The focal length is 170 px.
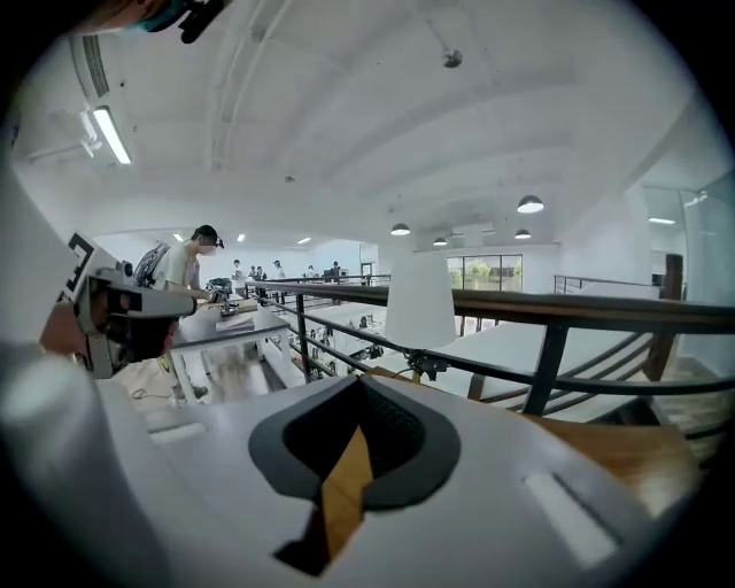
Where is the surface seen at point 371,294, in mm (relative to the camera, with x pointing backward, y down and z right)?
(-691, 12, 18)

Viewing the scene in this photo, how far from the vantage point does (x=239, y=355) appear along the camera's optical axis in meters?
2.059

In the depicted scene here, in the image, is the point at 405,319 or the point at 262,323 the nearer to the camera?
the point at 405,319

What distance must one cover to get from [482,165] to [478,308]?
4361mm

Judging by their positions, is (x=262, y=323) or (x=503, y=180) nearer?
(x=262, y=323)

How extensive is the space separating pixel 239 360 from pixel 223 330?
1417 millimetres

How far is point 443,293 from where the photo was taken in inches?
13.00

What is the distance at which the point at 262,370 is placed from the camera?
1.782 metres

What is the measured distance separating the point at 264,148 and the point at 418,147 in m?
2.953

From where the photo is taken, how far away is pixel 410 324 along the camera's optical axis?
13.61 inches

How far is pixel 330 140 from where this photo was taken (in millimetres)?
2563

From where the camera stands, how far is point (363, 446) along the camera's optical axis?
0.289 meters

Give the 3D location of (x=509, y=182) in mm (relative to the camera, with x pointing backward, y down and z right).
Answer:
(-3112, -2684, 3485)

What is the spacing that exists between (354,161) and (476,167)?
106.56 inches

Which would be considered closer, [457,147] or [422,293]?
[422,293]

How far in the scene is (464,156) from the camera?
277.6 cm

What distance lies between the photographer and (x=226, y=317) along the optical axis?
1225 millimetres

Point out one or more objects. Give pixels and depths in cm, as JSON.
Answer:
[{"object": "workbench", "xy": [236, 335], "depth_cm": 90.0}]
